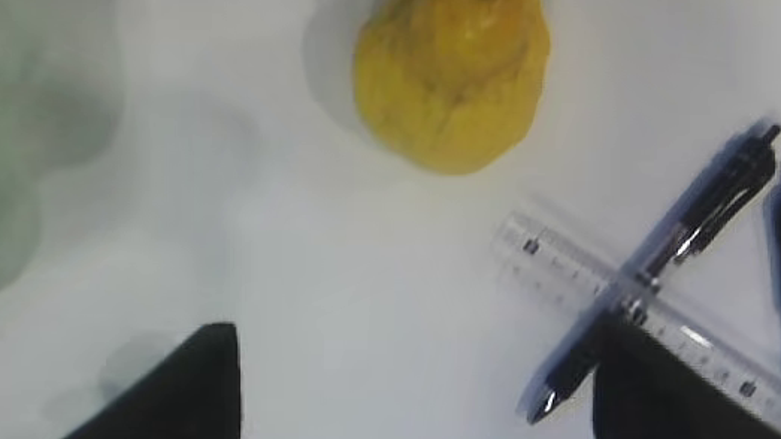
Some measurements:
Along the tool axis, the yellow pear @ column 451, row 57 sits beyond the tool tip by 0.110 metres.
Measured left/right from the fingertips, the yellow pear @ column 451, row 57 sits 0.011 metres to the right.
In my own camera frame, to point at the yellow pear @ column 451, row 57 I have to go up.
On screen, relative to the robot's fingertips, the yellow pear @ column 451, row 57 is higher.
